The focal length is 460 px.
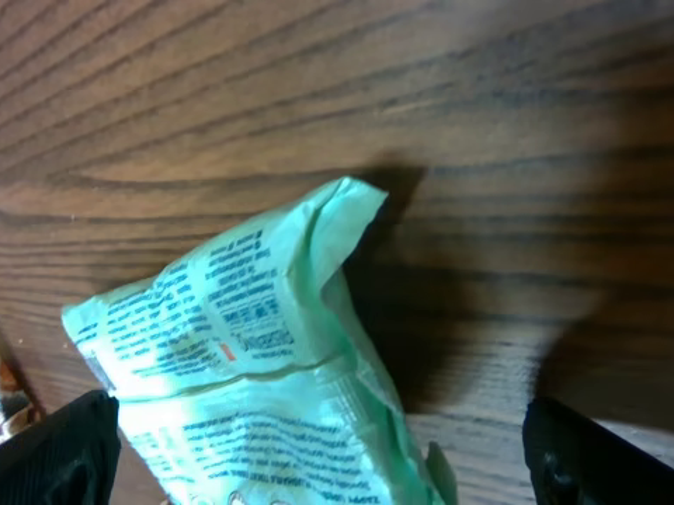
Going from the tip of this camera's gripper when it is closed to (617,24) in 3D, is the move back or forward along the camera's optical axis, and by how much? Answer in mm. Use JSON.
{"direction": "back", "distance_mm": 23}

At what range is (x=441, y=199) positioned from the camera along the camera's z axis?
95 millimetres

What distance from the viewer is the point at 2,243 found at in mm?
181

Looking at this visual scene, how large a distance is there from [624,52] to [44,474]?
0.377 feet

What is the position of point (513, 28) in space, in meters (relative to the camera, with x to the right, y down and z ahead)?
(0.031, -0.039, 0.079)

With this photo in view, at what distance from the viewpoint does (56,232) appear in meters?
0.161

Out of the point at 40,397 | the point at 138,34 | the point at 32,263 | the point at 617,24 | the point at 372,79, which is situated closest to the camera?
the point at 617,24

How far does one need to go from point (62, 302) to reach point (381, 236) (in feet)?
0.458

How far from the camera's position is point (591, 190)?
0.269 feet

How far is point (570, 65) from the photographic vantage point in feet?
0.253

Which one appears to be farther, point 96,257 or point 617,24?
point 96,257

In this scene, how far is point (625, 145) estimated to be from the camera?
0.254 feet

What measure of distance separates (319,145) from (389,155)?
17mm

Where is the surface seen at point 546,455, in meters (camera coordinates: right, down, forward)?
(0.040, 0.038, 0.085)

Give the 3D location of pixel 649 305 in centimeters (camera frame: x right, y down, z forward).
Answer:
(5.8, 1.0, 8.4)

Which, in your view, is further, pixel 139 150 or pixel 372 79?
pixel 139 150

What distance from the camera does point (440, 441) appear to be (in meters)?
0.117

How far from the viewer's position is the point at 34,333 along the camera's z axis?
195 mm

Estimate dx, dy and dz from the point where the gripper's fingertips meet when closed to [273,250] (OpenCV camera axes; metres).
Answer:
(-0.012, -0.035, -0.006)

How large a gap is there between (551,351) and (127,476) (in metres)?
0.193

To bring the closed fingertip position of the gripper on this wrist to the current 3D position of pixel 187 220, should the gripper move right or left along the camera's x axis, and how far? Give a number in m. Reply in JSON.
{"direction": "left", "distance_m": 0.042}

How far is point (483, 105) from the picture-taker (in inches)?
3.36

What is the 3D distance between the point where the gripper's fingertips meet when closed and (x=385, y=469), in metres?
0.015

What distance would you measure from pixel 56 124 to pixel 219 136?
6.5 cm

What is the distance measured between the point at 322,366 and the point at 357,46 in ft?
0.214

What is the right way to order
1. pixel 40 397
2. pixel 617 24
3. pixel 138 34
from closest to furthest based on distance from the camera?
pixel 617 24, pixel 138 34, pixel 40 397

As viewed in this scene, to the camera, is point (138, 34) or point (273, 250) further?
point (138, 34)
